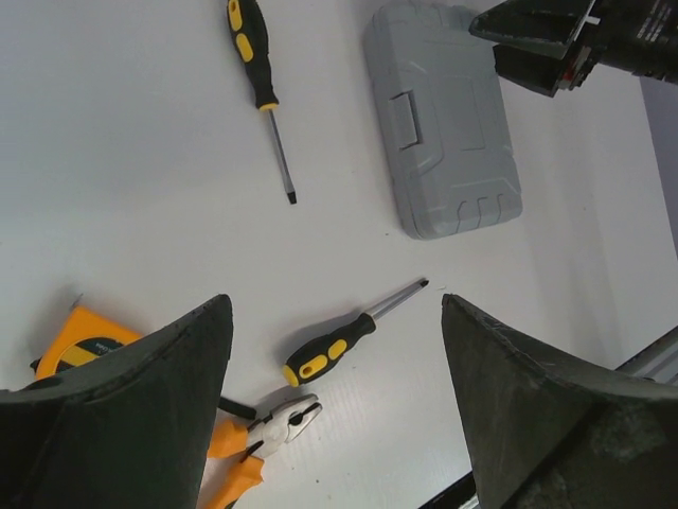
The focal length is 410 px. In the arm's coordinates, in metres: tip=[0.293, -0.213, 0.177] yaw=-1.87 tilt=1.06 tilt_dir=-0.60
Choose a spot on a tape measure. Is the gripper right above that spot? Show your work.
Tape measure: pixel (88, 336)
Going straight down, the gripper lands at: (230, 303)
Offset right in the image ≈ -0.086 m
Offset up in the image ≈ -0.018 m
Image right, in the arm's axes = (cos(yaw), sin(yaw)) = (cos(-1.87), sin(-1.87)) = (-0.295, -0.956)
Image up, in the arm's axes = (-sin(yaw), cos(yaw)) = (0.956, -0.295)
Move = offset right × image right + offset up × image up = -0.086 × (-0.295, -0.956) + (-0.018) × (0.956, -0.295) = (0.008, 0.088) m
Goal = tip + move = (0.293, -0.213) + (0.008, 0.088) = (0.301, -0.125) m
Distance to move = √(0.008² + 0.088²) = 0.088 m
Lined up (within 0.02 m)? 0.088 ≥ 0.02, so no
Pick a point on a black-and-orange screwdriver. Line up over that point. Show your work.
Black-and-orange screwdriver: pixel (319, 355)
Going straight down, the gripper lands at: (230, 303)
Offset right in the image ≈ 0.060 m
Offset up in the image ≈ -0.038 m
Image right, in the arm's axes = (cos(yaw), sin(yaw)) = (cos(-1.87), sin(-1.87)) = (-0.295, -0.956)
Image up, in the arm's axes = (-sin(yaw), cos(yaw)) = (0.956, -0.295)
Move = offset right × image right + offset up × image up = 0.060 × (-0.295, -0.956) + (-0.038) × (0.956, -0.295) = (-0.054, -0.046) m
Goal = tip + move = (0.293, -0.213) + (-0.054, -0.046) = (0.239, -0.259) m
Distance to move = √((-0.054)² + (-0.046)²) = 0.071 m
Lined up before moving (within 0.02 m)? 0.071 ≥ 0.02, so no
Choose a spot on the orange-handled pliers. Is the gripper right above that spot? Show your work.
Orange-handled pliers: pixel (288, 419)
Going straight down, the gripper lands at: (230, 303)
Offset right in the image ≈ 0.040 m
Offset up in the image ≈ -0.084 m
Image right, in the arm's axes = (cos(yaw), sin(yaw)) = (cos(-1.87), sin(-1.87)) = (-0.295, -0.956)
Image up, in the arm's axes = (-sin(yaw), cos(yaw)) = (0.956, -0.295)
Move = offset right × image right + offset up × image up = 0.040 × (-0.295, -0.956) + (-0.084) × (0.956, -0.295) = (-0.092, -0.013) m
Goal = tip + move = (0.293, -0.213) + (-0.092, -0.013) = (0.201, -0.226) m
Distance to move = √((-0.092)² + (-0.013)²) = 0.093 m
Lined up (within 0.02 m)? 0.093 ≥ 0.02, so no
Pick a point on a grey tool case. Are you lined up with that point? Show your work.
Grey tool case: pixel (436, 90)
Going straight down, the gripper lands at: (230, 303)
Offset right in the image ≈ 0.154 m
Offset up in the image ≈ 0.175 m
Image right, in the arm's axes = (cos(yaw), sin(yaw)) = (cos(-1.87), sin(-1.87)) = (-0.295, -0.956)
Image up, in the arm's axes = (-sin(yaw), cos(yaw)) = (0.956, -0.295)
Move = offset right × image right + offset up × image up = 0.154 × (-0.295, -0.956) + 0.175 × (0.956, -0.295) = (0.122, -0.199) m
Goal = tip + move = (0.293, -0.213) + (0.122, -0.199) = (0.415, -0.412) m
Distance to move = √(0.122² + (-0.199)²) = 0.233 m
Lined up (within 0.02 m)? 0.233 ≥ 0.02, so no
